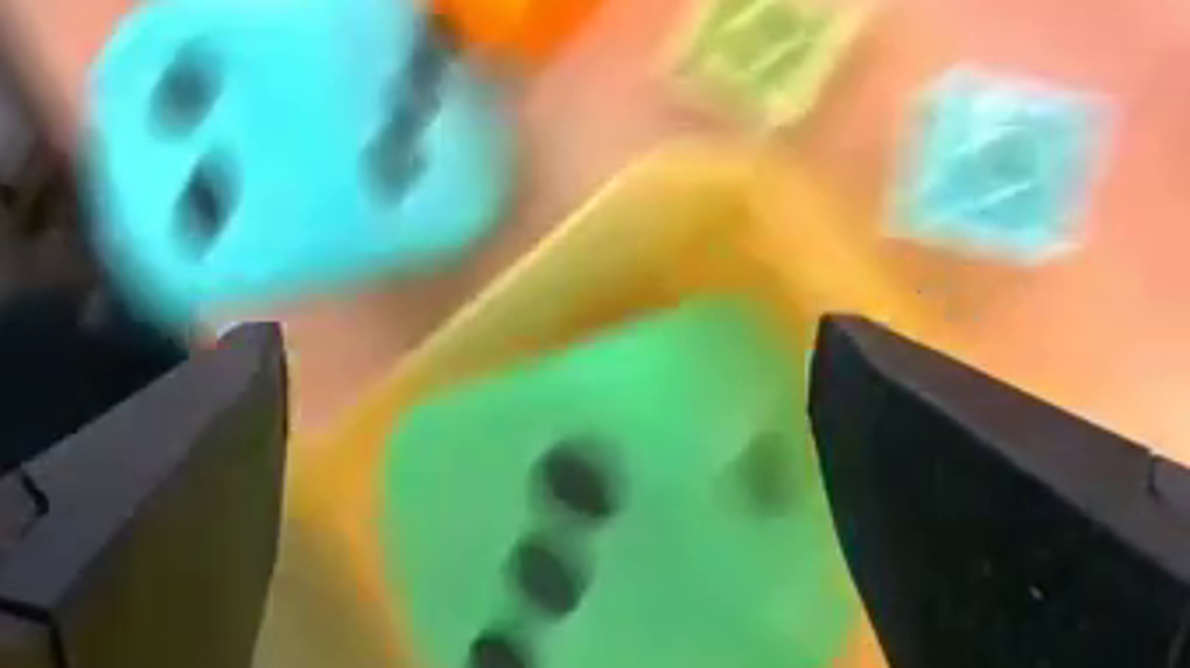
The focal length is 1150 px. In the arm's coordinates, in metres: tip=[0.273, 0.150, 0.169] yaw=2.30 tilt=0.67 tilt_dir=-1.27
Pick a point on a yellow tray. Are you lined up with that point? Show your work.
Yellow tray: pixel (705, 225)
Spot straight below the gripper: (951, 225)
Error right in the picture ≈ -0.040 m
Error up in the picture ≈ 0.001 m
Picture right, in the arm's axes = (cos(yaw), sin(yaw)) = (cos(2.30), sin(2.30)) = (-0.666, 0.746)
Picture up, in the arm's axes = (-sin(yaw), cos(yaw)) = (-0.746, -0.666)
Move = error right · picture right + error up · picture up = -0.040 · (-0.666, 0.746) + 0.001 · (-0.746, -0.666) = (0.026, -0.031) m
New position = tip + move = (0.273, 0.150) + (0.026, -0.031) = (0.299, 0.119) m
Distance to move = √(0.026² + (-0.031)²) = 0.040 m
Lined up (within 0.02 m)? 0.040 ≥ 0.02, so no
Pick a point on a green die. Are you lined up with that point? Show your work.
Green die: pixel (614, 561)
Spot straight below the gripper: (951, 225)
Error right in the picture ≈ -0.044 m
Error up in the picture ≈ -0.061 m
Picture right, in the arm's axes = (cos(yaw), sin(yaw)) = (cos(2.30), sin(2.30)) = (-0.666, 0.746)
Picture up, in the arm's axes = (-sin(yaw), cos(yaw)) = (-0.746, -0.666)
Move = error right · picture right + error up · picture up = -0.044 · (-0.666, 0.746) + (-0.061) · (-0.746, -0.666) = (0.075, 0.008) m
New position = tip + move = (0.273, 0.150) + (0.075, 0.008) = (0.348, 0.158) m
Distance to move = √(0.075² + 0.008²) = 0.075 m
Lined up (within 0.02 m)? 0.075 ≥ 0.02, so no
